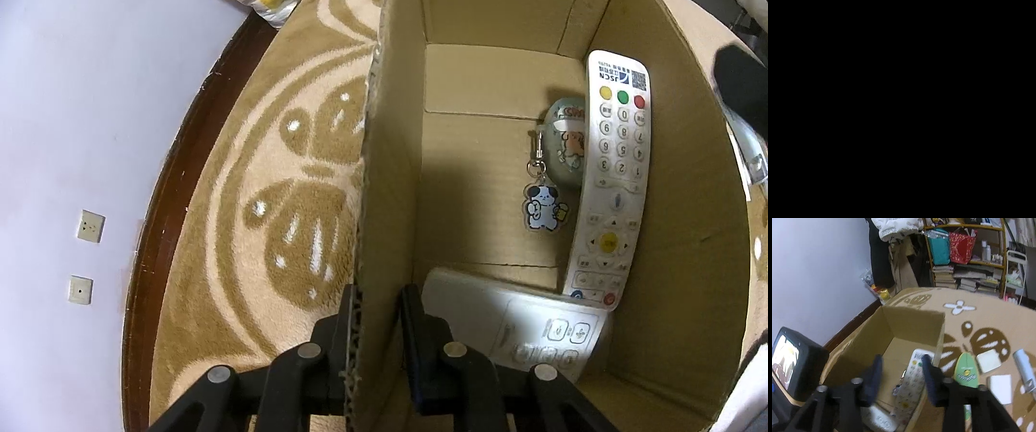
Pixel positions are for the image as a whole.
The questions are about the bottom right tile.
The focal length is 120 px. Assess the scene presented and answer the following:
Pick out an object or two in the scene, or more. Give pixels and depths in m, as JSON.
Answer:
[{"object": "box", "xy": [902, 322], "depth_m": 0.274}, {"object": "white package", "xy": [881, 420], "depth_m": 0.162}, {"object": "green fingerboard", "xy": [966, 371], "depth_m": 0.205}, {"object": "cluttered shelf", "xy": [965, 256], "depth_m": 0.735}, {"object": "tan patterned rug", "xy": [990, 322], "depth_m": 0.294}, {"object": "remote", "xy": [912, 385], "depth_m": 0.189}]

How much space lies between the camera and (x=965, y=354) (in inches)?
9.08

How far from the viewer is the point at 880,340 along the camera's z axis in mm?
282

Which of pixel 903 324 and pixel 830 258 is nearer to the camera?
pixel 903 324

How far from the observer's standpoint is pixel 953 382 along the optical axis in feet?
0.236

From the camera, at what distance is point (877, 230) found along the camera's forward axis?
0.756 meters

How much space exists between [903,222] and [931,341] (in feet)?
2.531

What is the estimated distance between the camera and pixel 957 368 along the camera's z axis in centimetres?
21.5

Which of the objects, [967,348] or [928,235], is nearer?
[967,348]

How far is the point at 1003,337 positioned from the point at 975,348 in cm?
9.6

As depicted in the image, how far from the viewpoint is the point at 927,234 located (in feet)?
2.528

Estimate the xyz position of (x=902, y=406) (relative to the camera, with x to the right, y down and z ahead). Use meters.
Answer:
(-0.001, 0.142, 0.177)

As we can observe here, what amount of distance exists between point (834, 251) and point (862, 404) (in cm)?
119.1

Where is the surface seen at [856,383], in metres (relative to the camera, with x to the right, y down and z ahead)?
(-0.033, 0.041, 0.073)

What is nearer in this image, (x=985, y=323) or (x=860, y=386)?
(x=860, y=386)

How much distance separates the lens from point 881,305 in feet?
4.602

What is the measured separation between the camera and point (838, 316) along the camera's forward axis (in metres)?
1.047

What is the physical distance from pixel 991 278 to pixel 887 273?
37.71 inches
